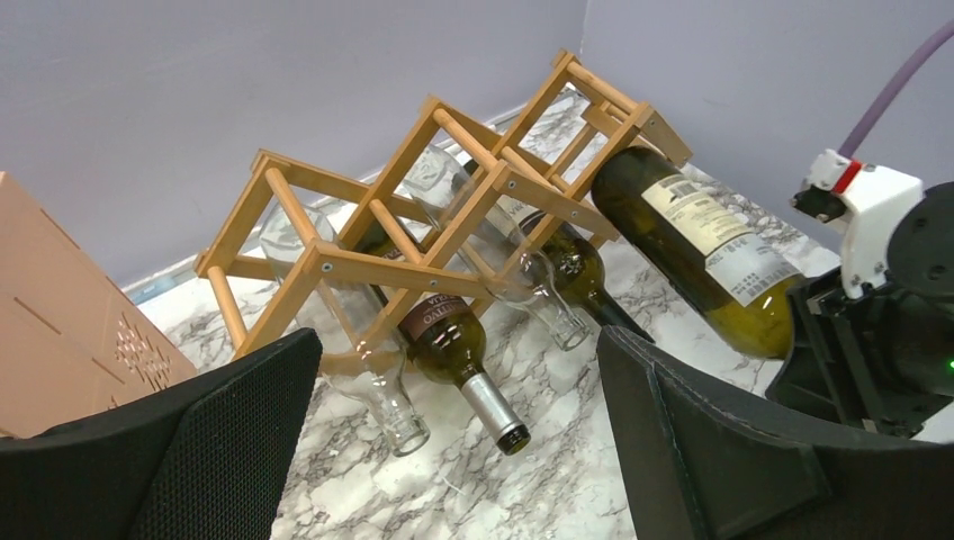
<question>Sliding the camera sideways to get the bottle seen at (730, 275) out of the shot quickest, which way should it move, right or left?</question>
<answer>Left.</answer>
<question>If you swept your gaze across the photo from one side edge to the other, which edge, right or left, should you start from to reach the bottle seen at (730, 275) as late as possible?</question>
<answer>Left.</answer>
